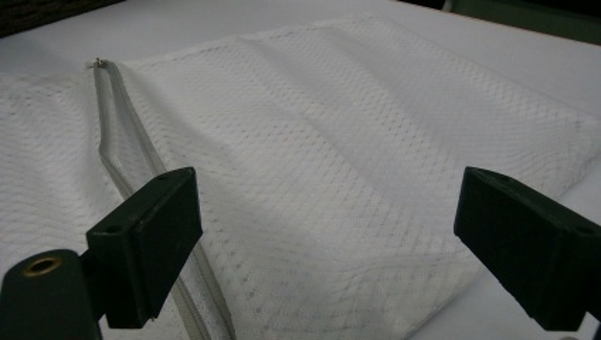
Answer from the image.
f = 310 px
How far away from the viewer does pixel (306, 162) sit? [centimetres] Roughly 19.4 cm.
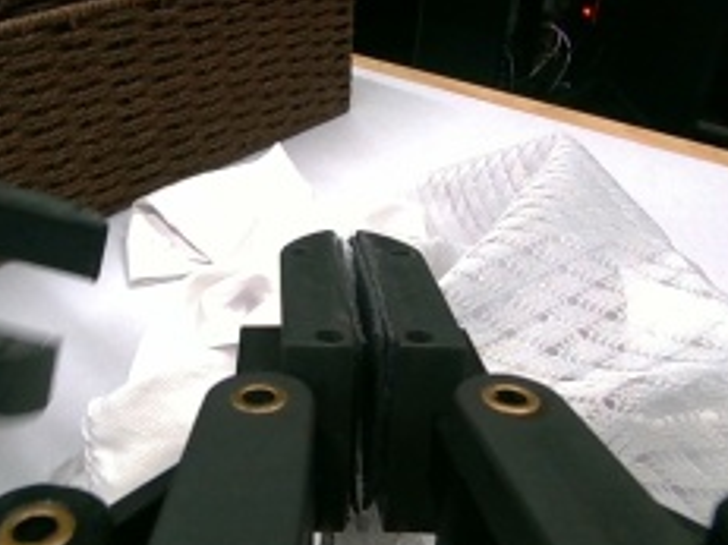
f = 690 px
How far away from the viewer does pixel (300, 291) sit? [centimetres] Roughly 9.3 cm.
